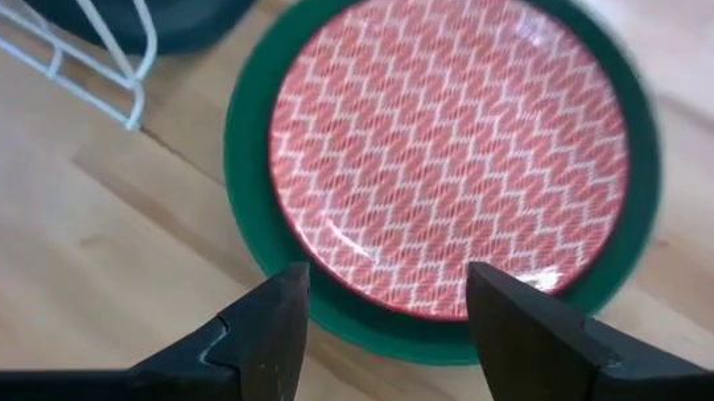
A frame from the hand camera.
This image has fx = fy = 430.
What's the z-distance of the dark green plate located at x=254, y=144 from the camera?
About 0.254 meters.
From the camera's point of view, is the point at x=560, y=388 more than 0.1 meters away? Yes or no?
No.
The point at x=279, y=377 vs the point at x=133, y=16: is the first one farther from the camera? Yes or no?
No.
Can you tell how far the point at x=507, y=352 is from the camera?
About 0.082 meters.
distance from camera to the point at x=23, y=325?
About 0.258 meters.
How far does the camera sit from the point at x=701, y=92?
About 0.287 meters.
Tell me how far into the scene the point at x=195, y=210 sits, measured from the camera.
About 0.273 meters.
